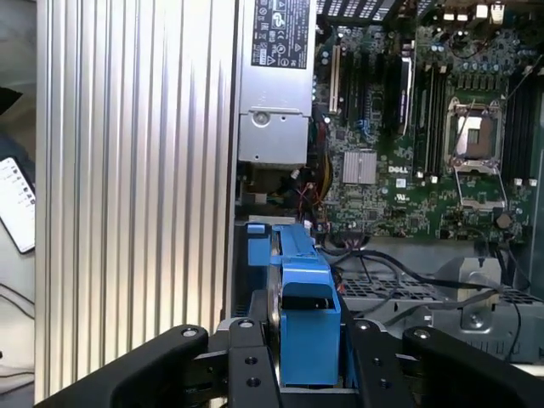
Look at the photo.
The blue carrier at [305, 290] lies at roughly 118 mm from the camera.
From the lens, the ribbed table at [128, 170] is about 477 mm away.
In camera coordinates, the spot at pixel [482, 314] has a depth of 389 mm.
